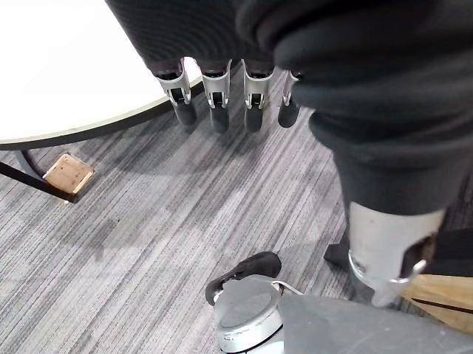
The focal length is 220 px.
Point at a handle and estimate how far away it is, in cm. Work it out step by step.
Position in the image: (264, 263)
Endpoints: (205, 293), (279, 259)
Span in the image = √((279 − 205)² + (293 − 259)²) = 81 px
Physical span ≈ 20.2 cm
Distance from the camera = focal length × physical span ÷ span in the image = 220 × 20.2 ÷ 81 = 54.9 cm
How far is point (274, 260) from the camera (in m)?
0.588
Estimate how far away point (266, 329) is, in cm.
21.9
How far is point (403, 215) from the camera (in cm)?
7.5
